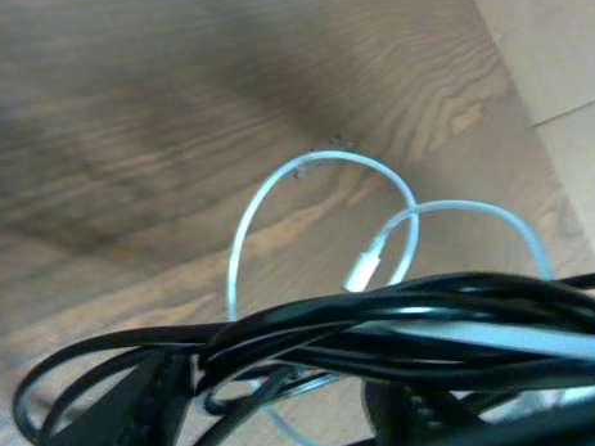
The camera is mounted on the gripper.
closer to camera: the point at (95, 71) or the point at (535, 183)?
the point at (95, 71)
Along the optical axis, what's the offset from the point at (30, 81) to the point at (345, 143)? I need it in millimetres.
151 mm
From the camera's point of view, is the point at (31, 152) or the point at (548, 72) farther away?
the point at (548, 72)
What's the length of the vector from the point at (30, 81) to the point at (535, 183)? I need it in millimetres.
635 mm
